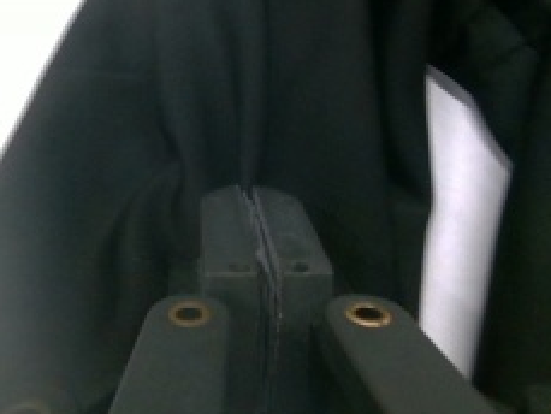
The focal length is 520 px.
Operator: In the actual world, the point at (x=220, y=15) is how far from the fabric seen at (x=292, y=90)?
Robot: Roughly 0.026 m.
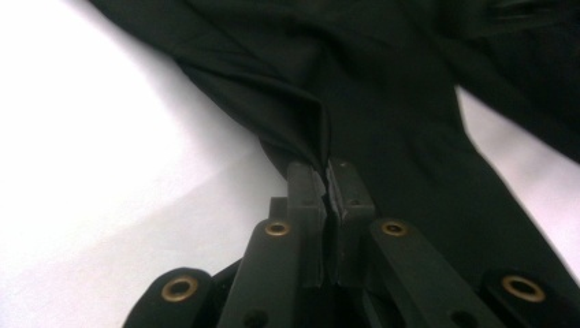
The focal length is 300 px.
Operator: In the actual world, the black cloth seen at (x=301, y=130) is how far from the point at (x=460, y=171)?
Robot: Roughly 0.106 m.
